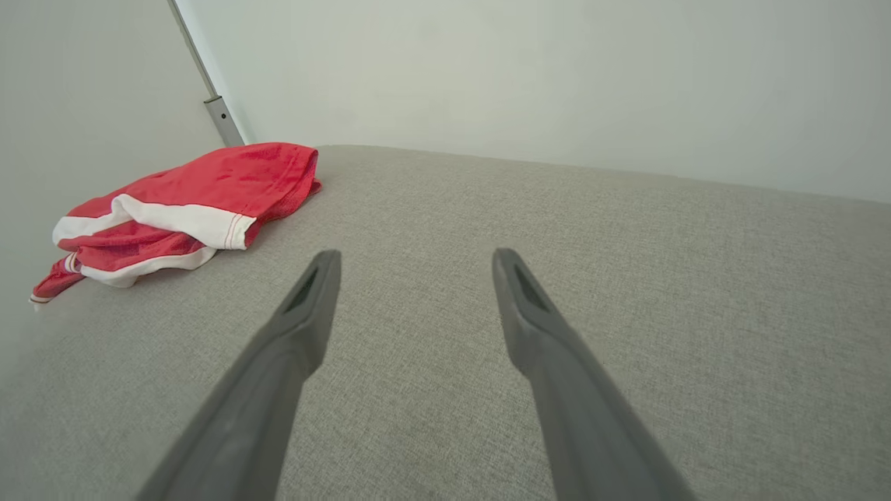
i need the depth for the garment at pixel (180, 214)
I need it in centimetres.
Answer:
33.0 cm
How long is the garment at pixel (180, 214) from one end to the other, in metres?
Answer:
0.304 m
